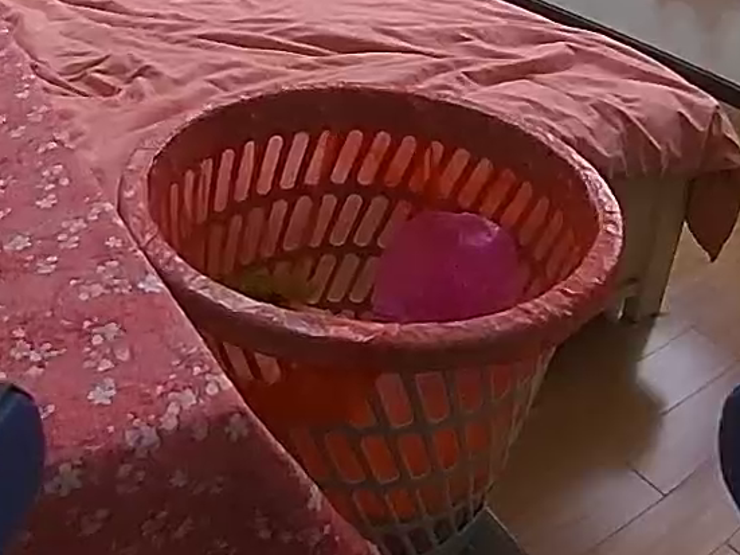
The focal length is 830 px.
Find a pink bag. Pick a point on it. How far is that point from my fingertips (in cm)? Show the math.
Where the fingertips would meet: at (391, 394), depth ≈ 12.9 cm
Pink bag: at (447, 265), depth ≈ 52.2 cm
Ahead = object depth - fingertip depth = 52.2 - 12.9 = 39.3 cm
Right of the fingertips ≈ 3.9 cm
Down from the fingertips ≈ 2.6 cm
Straight-line distance = √(ahead² + right² + down²) = √(39.3² + 3.9² + 2.6²) = 39.6 cm
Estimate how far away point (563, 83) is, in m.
1.270
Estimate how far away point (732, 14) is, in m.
2.549
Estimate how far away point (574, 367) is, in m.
1.397
